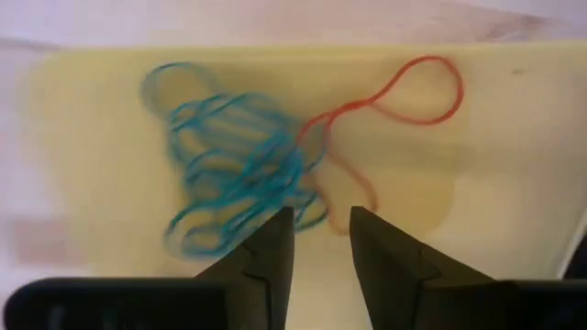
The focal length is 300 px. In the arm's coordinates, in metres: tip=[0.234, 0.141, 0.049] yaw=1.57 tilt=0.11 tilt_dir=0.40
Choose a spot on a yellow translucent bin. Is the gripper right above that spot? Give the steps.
Yellow translucent bin: pixel (478, 177)
Spot straight below the gripper: (309, 151)
Offset right in the picture ≈ 0.103 m
Offset up in the picture ≈ -0.020 m
Picture right, in the arm's axes = (cos(yaw), sin(yaw)) = (cos(1.57), sin(1.57)) = (0.001, 1.000)
Picture up, in the arm's axes = (-sin(yaw), cos(yaw)) = (-1.000, 0.001)
Move = offset right · picture right + offset up · picture up = 0.103 · (0.001, 1.000) + (-0.020) · (-1.000, 0.001) = (0.020, 0.103) m
Goal = tip + move = (0.234, 0.141) + (0.020, 0.103) = (0.254, 0.244) m
Distance to move = √(0.020² + 0.103²) = 0.105 m
Lined up (within 0.02 m)? 0.105 ≥ 0.02, so no
